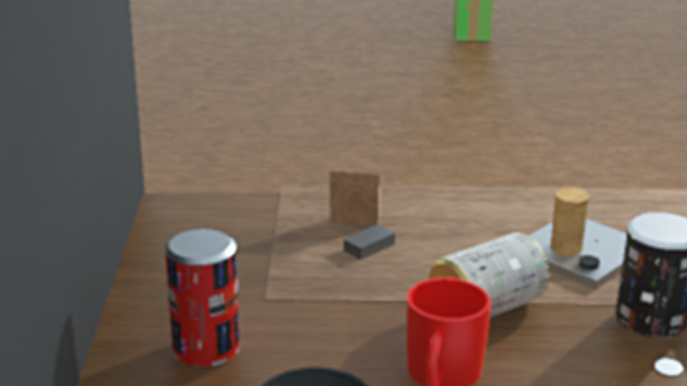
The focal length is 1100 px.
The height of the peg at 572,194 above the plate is 7 cm.
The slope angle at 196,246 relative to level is 0 degrees.
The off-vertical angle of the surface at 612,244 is 90 degrees.
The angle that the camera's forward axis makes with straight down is 65 degrees.
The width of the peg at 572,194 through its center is 4 cm.
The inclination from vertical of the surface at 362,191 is 0 degrees.
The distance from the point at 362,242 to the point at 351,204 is 8 cm.
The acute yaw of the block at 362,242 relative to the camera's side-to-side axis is 43 degrees.
